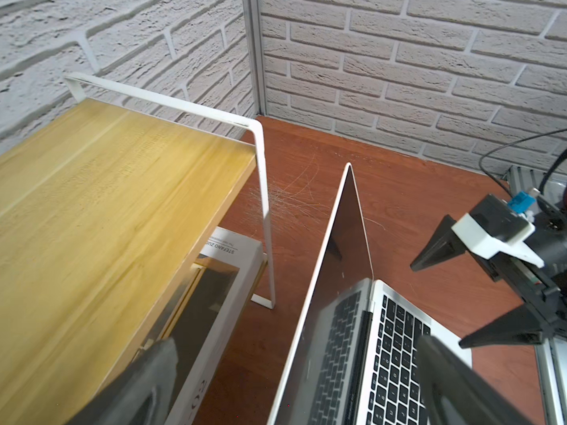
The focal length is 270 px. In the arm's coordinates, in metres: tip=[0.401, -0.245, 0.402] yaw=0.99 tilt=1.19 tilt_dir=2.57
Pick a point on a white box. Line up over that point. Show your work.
White box: pixel (218, 292)
Where the gripper would land: (303, 390)
Gap right in the image ≈ -0.094 m
Gap up in the image ≈ 0.095 m
Image right, in the arm's axes = (cos(yaw), sin(yaw)) = (cos(0.99), sin(0.99)) = (0.549, 0.836)
Image up, in the arm's axes = (-sin(yaw), cos(yaw)) = (-0.836, 0.549)
Move = gap right * image right + gap up * image up = -0.094 * (0.549, 0.836) + 0.095 * (-0.836, 0.549) = (-0.131, -0.026) m
Goal = tip + move = (0.401, -0.245) + (-0.131, -0.026) = (0.270, -0.271) m
Distance to move = sqrt((-0.131)^2 + (-0.026)^2) = 0.134 m
Already lined up (within 0.02 m)? 0.134 >= 0.02, so no
